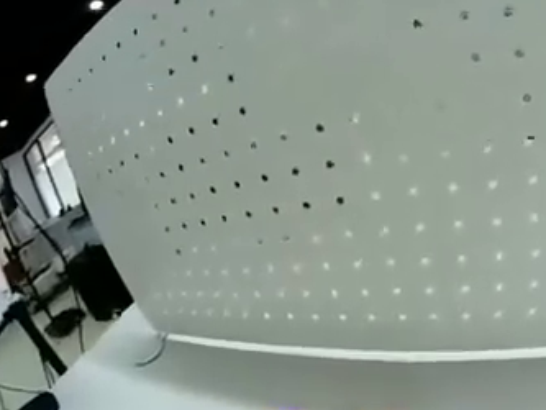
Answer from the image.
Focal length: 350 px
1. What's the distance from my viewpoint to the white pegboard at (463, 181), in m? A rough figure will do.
0.19 metres
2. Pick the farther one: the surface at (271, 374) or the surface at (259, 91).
The surface at (271, 374)
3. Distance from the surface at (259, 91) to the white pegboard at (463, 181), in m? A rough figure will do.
0.14 metres
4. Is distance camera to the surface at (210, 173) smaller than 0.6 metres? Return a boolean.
True
